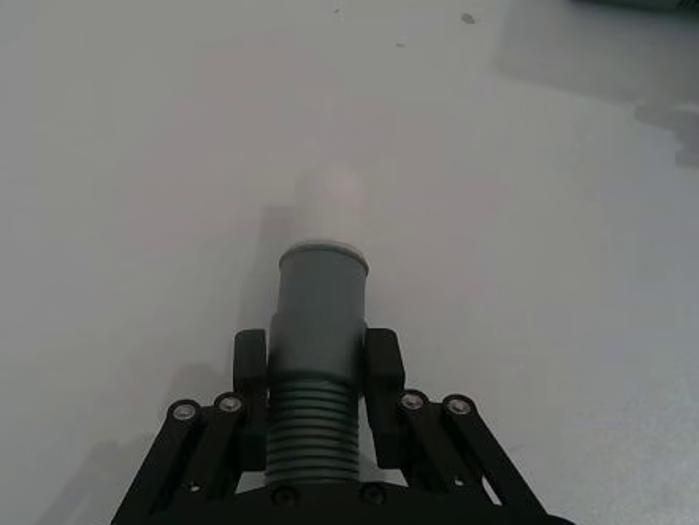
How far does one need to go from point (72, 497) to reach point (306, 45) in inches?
7.03

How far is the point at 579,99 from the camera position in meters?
0.235

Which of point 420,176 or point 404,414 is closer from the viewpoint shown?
point 404,414

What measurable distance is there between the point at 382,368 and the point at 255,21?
162 mm

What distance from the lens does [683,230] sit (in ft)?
0.684

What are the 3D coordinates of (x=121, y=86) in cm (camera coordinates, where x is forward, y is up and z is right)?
(22.8, 6.6, -8.5)

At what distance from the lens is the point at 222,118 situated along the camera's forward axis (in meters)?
0.224

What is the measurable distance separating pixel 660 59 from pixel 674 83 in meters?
0.012

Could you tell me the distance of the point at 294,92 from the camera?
0.231 meters

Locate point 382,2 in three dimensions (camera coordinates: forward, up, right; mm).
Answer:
(257, 105, 13)

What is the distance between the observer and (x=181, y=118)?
223mm

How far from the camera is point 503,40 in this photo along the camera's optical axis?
0.815ft

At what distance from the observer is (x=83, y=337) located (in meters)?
0.178

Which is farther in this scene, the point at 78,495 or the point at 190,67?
the point at 190,67

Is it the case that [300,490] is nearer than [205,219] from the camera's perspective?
Yes

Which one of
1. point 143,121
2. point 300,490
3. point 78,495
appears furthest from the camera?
point 143,121

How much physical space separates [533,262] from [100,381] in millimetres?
135

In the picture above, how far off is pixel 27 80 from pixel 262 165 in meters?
0.098

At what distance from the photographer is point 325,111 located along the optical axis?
22.6 centimetres

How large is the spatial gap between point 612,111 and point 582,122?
0.51 inches

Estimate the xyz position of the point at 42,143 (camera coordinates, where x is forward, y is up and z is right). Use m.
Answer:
(0.212, 0.042, -0.109)

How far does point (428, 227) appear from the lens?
20.3 cm

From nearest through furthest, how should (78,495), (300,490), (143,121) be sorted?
(300,490) < (78,495) < (143,121)
